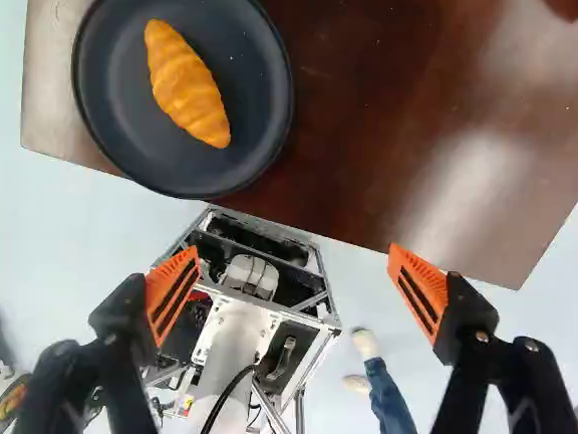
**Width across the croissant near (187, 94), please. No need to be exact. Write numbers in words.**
seven centimetres

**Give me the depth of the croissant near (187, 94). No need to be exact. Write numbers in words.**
twenty-five centimetres

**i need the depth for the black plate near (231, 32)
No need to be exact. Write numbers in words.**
twenty-seven centimetres

